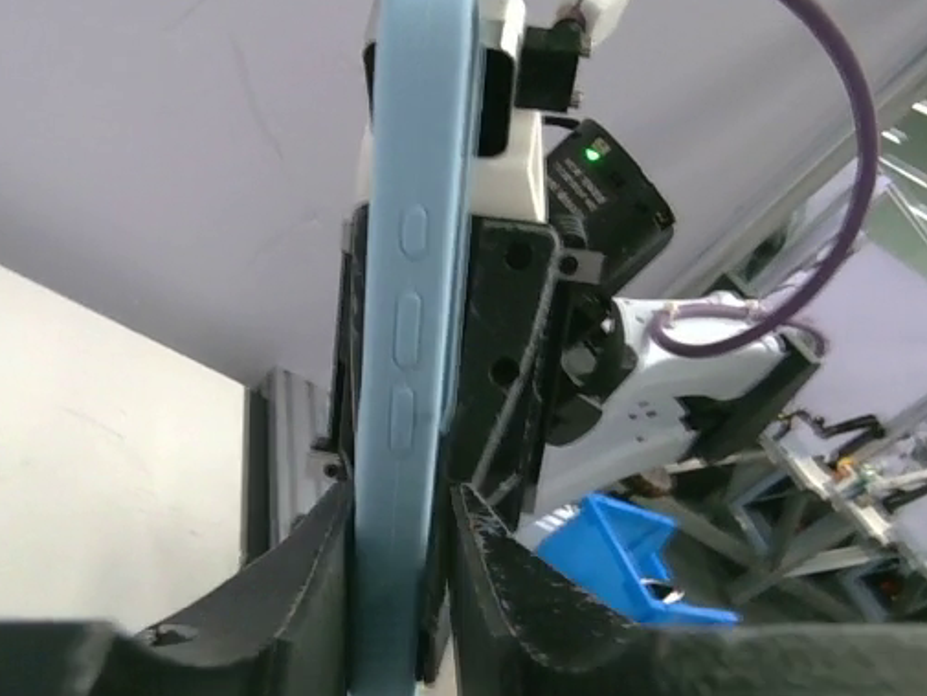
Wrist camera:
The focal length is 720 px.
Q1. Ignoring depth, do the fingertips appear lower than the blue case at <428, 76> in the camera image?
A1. yes

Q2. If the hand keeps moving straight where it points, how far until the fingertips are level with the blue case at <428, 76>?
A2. 1.6 cm

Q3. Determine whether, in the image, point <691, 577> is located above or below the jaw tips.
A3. below

